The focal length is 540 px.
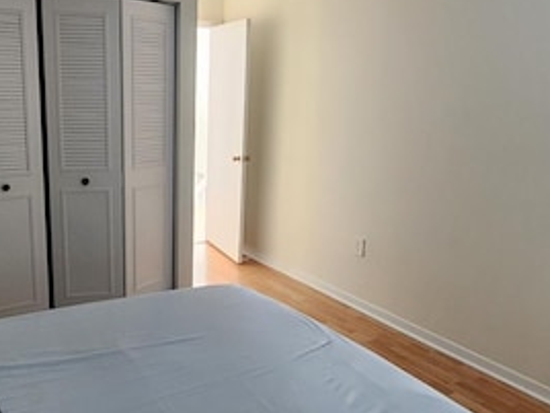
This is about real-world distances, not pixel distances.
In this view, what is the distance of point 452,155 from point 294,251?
1.60 m

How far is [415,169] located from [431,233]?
15.1 inches

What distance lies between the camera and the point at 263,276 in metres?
4.42

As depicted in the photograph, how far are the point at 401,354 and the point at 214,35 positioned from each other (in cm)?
296

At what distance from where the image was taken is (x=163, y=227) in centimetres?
352

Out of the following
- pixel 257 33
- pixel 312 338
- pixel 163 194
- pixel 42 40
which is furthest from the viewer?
pixel 257 33

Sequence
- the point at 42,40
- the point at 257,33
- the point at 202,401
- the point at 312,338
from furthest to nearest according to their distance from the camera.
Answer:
the point at 257,33, the point at 42,40, the point at 312,338, the point at 202,401

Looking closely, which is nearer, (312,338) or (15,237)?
(312,338)

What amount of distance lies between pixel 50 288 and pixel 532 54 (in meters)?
2.86

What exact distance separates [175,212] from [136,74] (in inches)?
36.6

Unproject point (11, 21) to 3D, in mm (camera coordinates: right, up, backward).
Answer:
(-1428, 998, -2709)

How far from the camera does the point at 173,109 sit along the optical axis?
340cm

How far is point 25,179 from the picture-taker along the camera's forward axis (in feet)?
9.52

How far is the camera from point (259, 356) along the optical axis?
1747mm

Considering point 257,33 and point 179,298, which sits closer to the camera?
point 179,298

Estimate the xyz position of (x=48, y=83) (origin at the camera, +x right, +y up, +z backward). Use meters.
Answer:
(-1.30, 0.70, -2.89)

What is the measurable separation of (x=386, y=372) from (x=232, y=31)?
129 inches

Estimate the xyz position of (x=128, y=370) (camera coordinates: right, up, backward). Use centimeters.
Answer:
(-45, -50, -159)

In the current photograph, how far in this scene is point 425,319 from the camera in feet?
11.1

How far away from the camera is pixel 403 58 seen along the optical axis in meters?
3.33

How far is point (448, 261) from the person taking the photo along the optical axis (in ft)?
10.6

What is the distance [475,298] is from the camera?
310 centimetres
